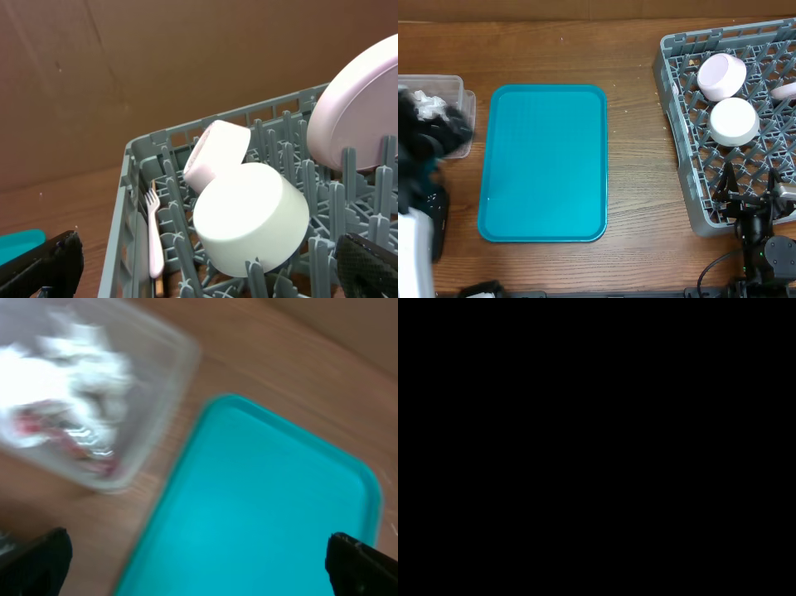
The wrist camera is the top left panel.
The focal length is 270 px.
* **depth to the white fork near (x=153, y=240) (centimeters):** 32
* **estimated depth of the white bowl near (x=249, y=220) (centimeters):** 23
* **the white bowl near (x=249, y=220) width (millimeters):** 109
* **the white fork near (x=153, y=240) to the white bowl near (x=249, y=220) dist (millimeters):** 141
